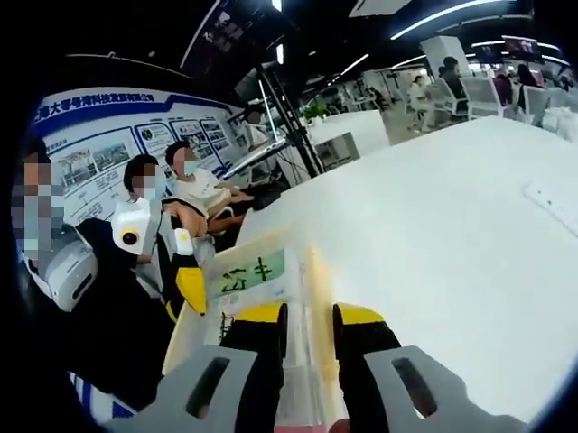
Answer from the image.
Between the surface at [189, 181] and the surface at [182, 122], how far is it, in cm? 183.6
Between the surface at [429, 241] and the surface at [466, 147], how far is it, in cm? 38.8
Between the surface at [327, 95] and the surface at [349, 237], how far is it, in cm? 501.6
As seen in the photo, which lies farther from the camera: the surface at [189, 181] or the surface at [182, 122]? surface at [182, 122]
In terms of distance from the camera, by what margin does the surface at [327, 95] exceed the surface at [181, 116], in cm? 205.4
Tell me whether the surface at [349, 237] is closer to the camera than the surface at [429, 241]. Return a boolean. False
